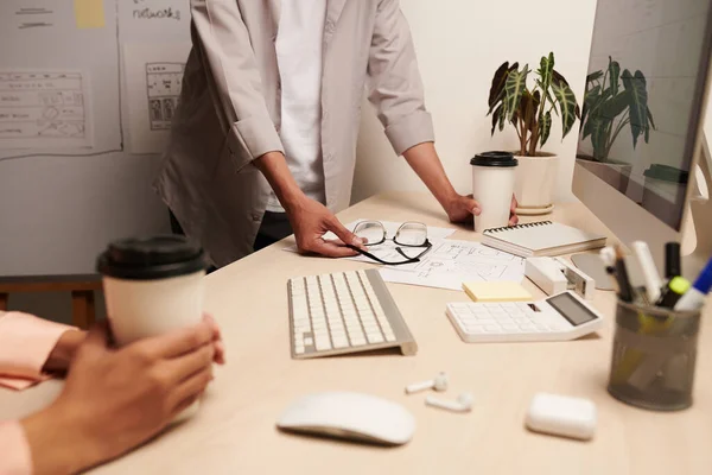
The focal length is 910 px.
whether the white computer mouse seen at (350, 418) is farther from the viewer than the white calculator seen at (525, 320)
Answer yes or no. no
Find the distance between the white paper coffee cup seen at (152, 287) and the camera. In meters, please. 0.768 m
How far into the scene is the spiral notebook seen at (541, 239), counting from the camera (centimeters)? 130.6 cm
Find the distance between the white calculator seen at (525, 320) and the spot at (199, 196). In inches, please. 34.4 in
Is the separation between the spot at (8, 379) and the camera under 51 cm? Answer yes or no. no
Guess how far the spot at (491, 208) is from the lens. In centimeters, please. 141.1 cm
